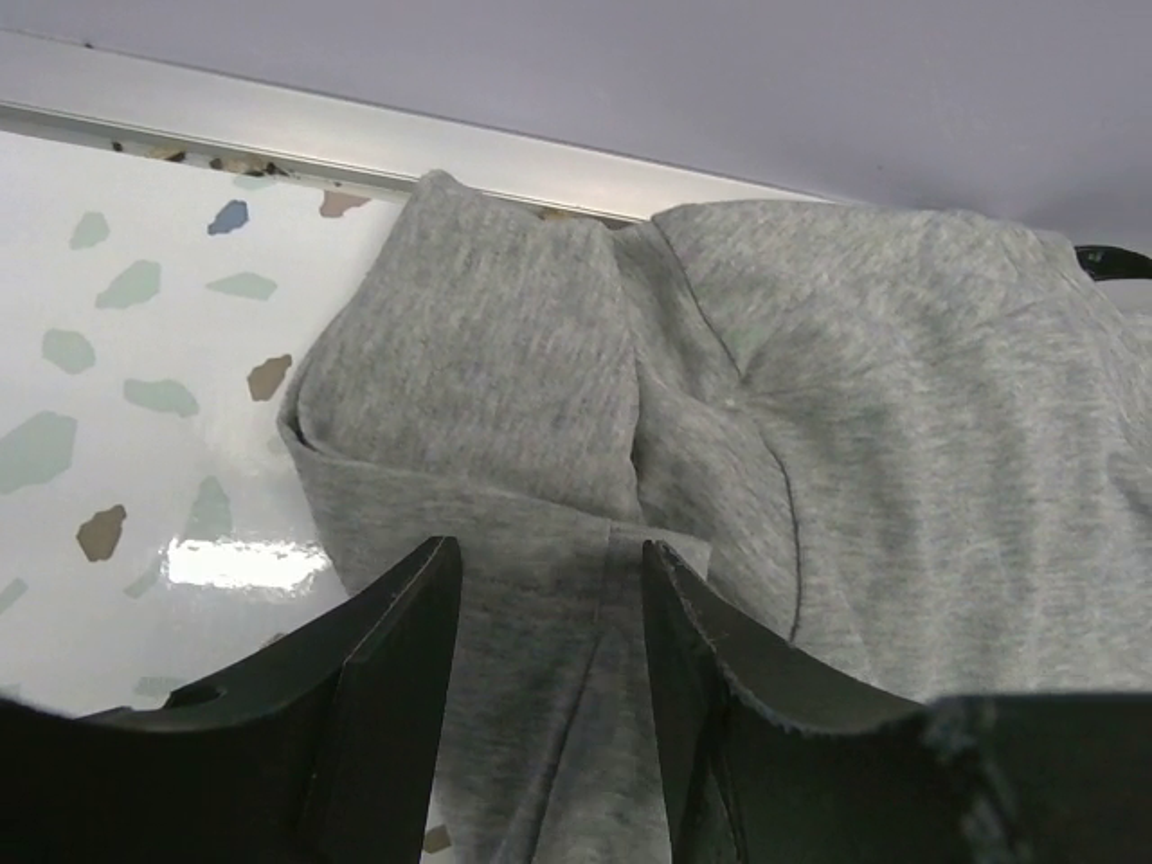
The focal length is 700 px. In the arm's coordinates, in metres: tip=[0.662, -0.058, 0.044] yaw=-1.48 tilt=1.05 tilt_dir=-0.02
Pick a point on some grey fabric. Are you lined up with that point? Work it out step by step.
Grey fabric: pixel (873, 414)
Where the gripper would land if lowered vertically: (547, 554)
Error right in the image ~ 0.084 m
Error up in the image ~ 0.036 m
Image right, in the arm's axes = (cos(yaw), sin(yaw)) = (cos(-1.48), sin(-1.48)) = (0.091, -0.996)
Image up, in the arm's axes = (-sin(yaw), cos(yaw)) = (0.996, 0.091)
Move = error right * image right + error up * image up = 0.084 * (0.091, -0.996) + 0.036 * (0.996, 0.091) = (0.043, -0.080) m
Target = tip + move = (0.662, -0.058) + (0.043, -0.080) = (0.705, -0.138) m
Distance to move = sqrt(0.043**2 + (-0.080)**2) = 0.091 m
Lined up (within 0.02 m)? 0.091 >= 0.02, so no
